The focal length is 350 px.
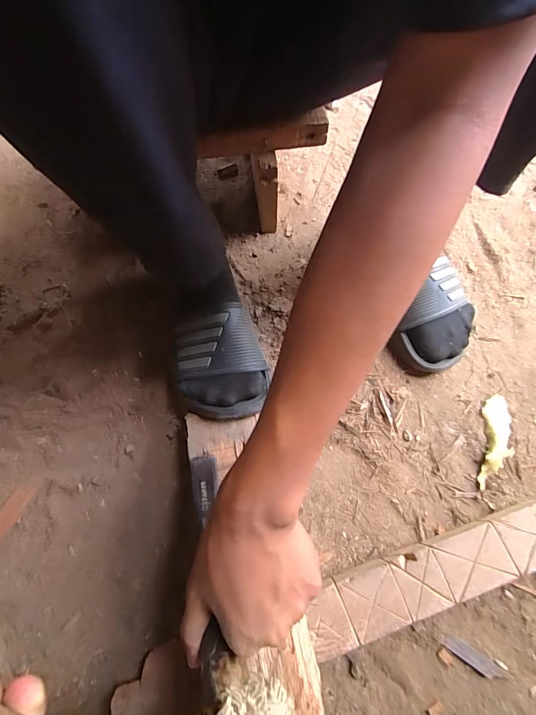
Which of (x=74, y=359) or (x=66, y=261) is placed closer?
(x=74, y=359)

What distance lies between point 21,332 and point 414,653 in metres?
0.595

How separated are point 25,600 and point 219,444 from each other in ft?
0.871

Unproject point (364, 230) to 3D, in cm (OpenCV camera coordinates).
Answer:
(5.0, -6.5, 18.0)

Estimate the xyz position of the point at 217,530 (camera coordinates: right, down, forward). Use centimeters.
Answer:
(-3.1, 10.8, 21.9)

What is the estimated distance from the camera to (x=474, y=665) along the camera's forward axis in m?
0.333

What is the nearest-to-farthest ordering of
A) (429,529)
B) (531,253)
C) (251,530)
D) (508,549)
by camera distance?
1. (251,530)
2. (508,549)
3. (429,529)
4. (531,253)

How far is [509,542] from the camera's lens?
1.108ft

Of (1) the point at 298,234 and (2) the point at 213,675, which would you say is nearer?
(2) the point at 213,675

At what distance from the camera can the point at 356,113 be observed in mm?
643

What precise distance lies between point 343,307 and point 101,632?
0.410 metres

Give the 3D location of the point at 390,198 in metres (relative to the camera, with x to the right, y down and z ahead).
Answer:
(0.060, -0.078, 0.171)

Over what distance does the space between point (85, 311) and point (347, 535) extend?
0.437m

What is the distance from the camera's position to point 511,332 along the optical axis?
48.4cm

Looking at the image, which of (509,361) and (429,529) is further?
(509,361)

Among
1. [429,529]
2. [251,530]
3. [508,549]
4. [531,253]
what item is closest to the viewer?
[251,530]

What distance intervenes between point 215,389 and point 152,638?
0.256 metres

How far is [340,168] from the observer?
0.587 metres

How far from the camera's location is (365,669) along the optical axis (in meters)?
0.336

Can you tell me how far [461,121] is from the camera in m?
0.156

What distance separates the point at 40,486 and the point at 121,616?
0.552 ft

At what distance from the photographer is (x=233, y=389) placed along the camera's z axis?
0.368 m

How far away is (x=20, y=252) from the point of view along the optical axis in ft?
1.732
